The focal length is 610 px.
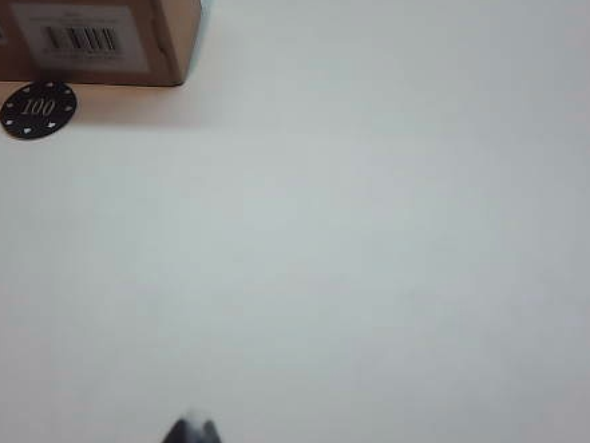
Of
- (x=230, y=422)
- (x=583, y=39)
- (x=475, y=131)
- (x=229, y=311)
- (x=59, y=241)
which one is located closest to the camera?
(x=230, y=422)

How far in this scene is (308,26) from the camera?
327mm

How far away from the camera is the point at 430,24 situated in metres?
0.322

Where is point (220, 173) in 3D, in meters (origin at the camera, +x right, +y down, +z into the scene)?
(-0.034, -0.022, 0.275)

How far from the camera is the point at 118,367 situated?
228 mm

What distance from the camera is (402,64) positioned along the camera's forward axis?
0.307 meters

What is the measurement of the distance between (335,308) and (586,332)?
0.089 m

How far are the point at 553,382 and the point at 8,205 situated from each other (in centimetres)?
23.3

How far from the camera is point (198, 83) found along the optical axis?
30.7 centimetres

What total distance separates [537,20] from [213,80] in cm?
16.9

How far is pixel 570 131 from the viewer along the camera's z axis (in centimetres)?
27.8

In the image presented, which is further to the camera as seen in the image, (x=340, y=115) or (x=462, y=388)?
(x=340, y=115)

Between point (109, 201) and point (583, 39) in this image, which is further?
point (583, 39)

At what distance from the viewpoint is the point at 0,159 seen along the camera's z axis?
0.286 metres

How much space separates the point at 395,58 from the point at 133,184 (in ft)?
0.478

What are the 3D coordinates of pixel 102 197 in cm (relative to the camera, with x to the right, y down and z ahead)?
(-8.8, -1.1, 27.1)

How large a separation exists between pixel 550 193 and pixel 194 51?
0.188m

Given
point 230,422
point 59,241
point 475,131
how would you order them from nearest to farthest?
point 230,422
point 59,241
point 475,131

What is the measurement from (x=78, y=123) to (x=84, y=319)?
0.354 feet

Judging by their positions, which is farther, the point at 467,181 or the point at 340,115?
the point at 340,115

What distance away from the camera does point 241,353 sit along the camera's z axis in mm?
229

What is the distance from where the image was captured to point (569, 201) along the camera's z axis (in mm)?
259

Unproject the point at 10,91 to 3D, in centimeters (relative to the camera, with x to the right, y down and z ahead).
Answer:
(-15.1, -6.9, 31.2)
